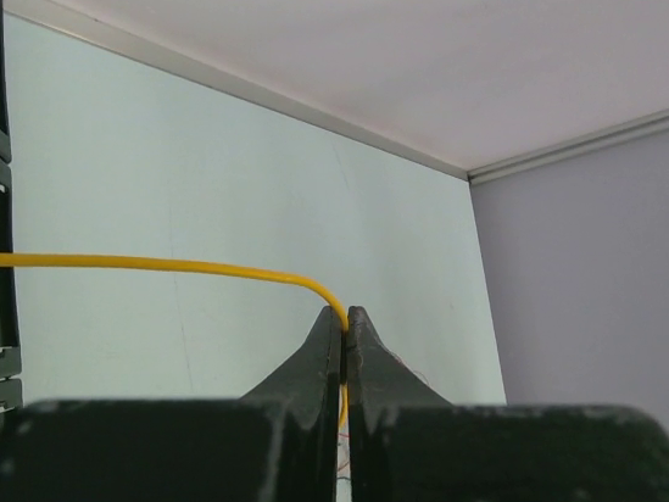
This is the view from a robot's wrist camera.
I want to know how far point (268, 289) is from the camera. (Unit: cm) About 46.1 cm.
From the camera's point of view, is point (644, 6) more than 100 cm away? Nope.
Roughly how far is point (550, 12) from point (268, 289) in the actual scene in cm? About 39.0 cm.
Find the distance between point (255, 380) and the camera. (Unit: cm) About 42.6 cm.
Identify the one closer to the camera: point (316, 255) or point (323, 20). Point (323, 20).
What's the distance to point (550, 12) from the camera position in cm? About 46.7 cm.
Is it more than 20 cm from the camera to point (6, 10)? Yep.
